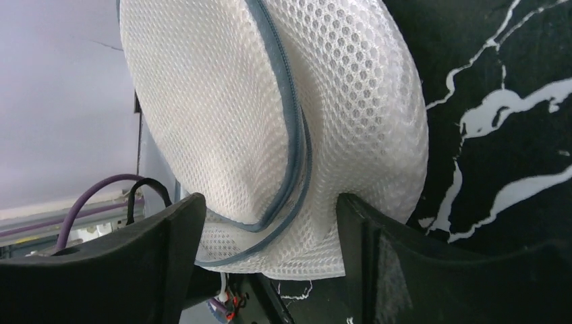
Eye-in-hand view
- which one is more distant the spot at (154, 23) or the spot at (88, 217)
= spot at (88, 217)
- When you look at this photo, can you tell me which of the two, the spot at (303, 261) or the spot at (373, 152), is positioned farther away from the camera that took it?
= spot at (303, 261)
- How far does the spot at (95, 92) sit from the spot at (373, 152), in millimetres? A rough figure will do. Just the number.
= 451
- Camera-to-spot at (474, 102) range, in millimetres? A rough figure will do. Just the number.
= 106
- closer to camera: the spot at (95, 92) or the spot at (551, 82)?
= spot at (551, 82)
